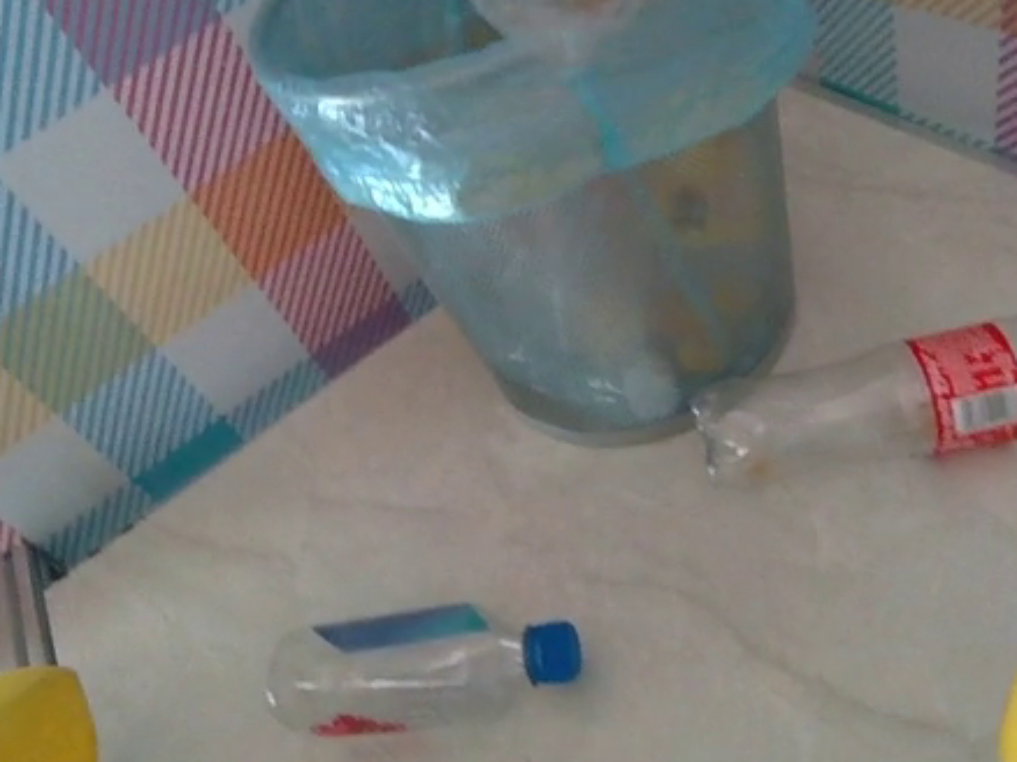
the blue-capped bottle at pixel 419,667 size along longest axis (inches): 6.5
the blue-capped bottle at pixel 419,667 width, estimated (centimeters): 5.7
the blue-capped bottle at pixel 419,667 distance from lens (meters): 0.465
